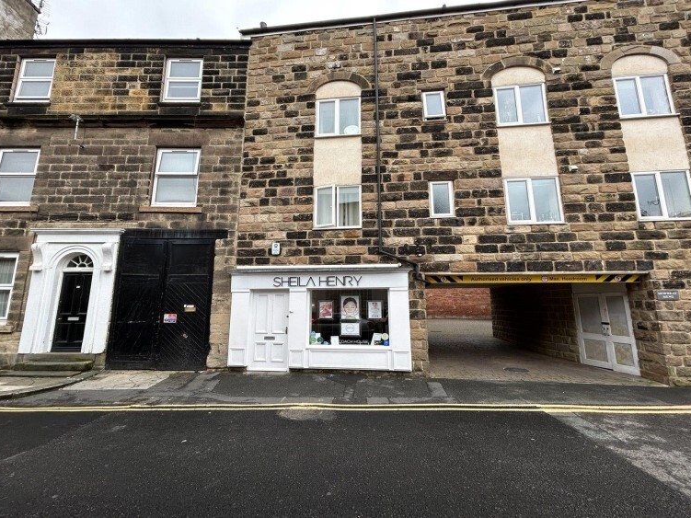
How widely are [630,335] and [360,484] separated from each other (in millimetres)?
8997

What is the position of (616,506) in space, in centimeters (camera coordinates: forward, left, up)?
(313, -264, -242)

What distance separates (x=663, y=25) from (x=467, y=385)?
36.9 ft

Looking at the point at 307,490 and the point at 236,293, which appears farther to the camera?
the point at 236,293

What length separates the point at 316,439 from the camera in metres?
4.59

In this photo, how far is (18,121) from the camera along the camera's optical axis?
957 cm

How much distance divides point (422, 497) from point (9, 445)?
5.70m

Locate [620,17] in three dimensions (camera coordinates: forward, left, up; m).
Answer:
(9.05, -7.77, 6.82)

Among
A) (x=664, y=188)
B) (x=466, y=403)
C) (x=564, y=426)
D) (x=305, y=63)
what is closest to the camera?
(x=564, y=426)

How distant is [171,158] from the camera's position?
9730 mm

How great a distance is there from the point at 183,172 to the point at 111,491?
8.49 meters

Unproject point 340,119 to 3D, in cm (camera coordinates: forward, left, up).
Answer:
(962, 15, 424)

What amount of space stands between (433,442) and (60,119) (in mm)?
12988

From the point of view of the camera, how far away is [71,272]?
898cm

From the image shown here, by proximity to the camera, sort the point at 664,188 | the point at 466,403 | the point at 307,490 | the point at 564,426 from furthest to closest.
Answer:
the point at 664,188 → the point at 466,403 → the point at 564,426 → the point at 307,490

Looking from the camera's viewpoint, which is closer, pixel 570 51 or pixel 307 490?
pixel 307 490

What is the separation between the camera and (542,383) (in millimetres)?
7514

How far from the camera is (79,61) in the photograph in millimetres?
10043

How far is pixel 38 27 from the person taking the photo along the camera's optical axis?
41.9 feet

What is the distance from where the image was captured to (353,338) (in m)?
8.67

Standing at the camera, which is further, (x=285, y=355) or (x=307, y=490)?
(x=285, y=355)

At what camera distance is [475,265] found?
27.3 ft

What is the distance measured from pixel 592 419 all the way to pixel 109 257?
1165 centimetres
